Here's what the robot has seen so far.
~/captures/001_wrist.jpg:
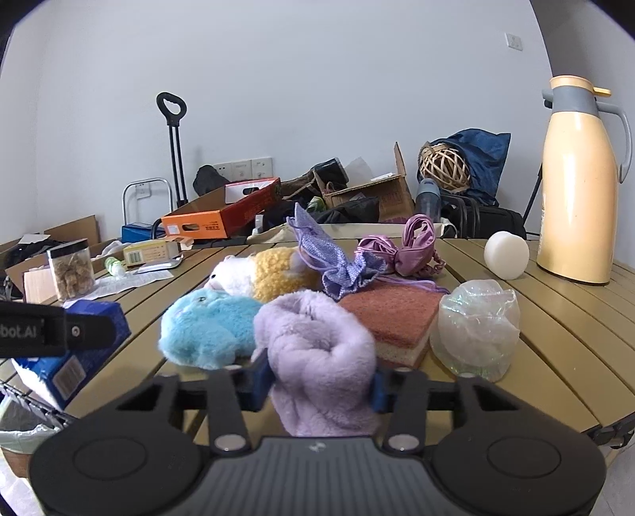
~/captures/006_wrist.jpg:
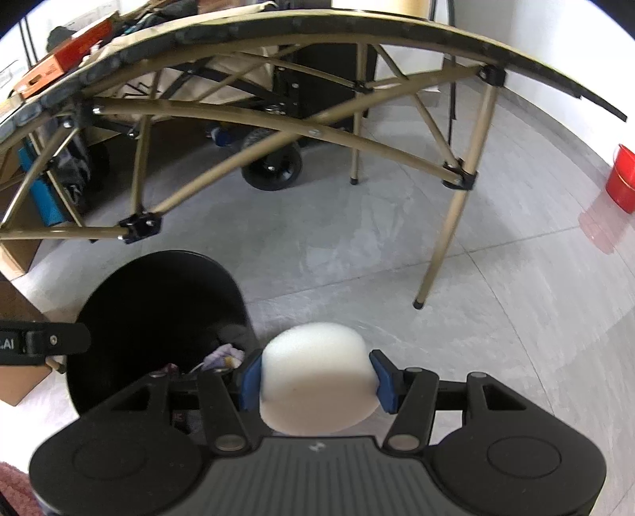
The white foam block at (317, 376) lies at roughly 4.3 inches from the camera.
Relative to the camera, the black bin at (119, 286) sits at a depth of 11.8 inches.
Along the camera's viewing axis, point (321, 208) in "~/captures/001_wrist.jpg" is 32.6 inches out.
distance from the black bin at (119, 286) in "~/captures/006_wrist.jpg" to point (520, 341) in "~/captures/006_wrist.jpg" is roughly 28.7 inches
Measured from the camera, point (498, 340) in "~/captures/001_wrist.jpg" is 5.9 inches away.
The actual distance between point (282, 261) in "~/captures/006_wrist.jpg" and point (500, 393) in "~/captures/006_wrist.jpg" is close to 23.6 inches.
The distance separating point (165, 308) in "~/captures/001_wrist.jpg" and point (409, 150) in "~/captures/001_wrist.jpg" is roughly 41.7 inches.
